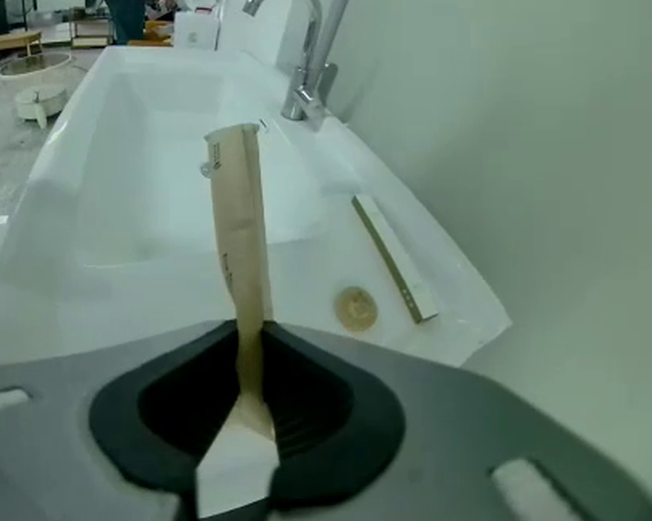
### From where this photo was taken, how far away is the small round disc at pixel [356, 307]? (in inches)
roughly 10.7 inches

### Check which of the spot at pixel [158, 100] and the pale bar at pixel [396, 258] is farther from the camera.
the spot at pixel [158, 100]

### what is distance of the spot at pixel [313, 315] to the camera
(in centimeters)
roughly 25.1 centimeters

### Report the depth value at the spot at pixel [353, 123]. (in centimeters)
roughly 58.2 centimeters

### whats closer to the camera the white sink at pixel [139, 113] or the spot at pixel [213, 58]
the white sink at pixel [139, 113]

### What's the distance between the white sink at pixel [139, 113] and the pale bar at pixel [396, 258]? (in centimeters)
roughly 66.0 centimeters

